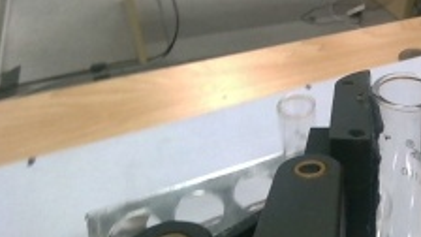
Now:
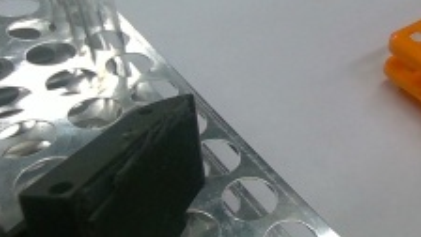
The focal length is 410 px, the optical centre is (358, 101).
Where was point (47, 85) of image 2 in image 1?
out of view
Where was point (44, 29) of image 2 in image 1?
out of view
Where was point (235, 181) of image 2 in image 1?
out of view
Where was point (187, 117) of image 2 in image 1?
on the gripper
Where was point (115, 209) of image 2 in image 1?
on the gripper
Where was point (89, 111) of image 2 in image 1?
out of view
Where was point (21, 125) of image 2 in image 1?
out of view
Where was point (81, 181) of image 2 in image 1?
on the gripper
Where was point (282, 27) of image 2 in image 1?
out of view
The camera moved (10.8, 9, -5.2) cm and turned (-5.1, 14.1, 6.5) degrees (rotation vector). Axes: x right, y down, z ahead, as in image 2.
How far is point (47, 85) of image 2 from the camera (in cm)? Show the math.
Match in image 1: out of view, so can't triangulate
Depth: about 16.7 cm
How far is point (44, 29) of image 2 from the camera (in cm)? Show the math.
Match in image 1: out of view, so can't triangulate
Depth: about 19.4 cm
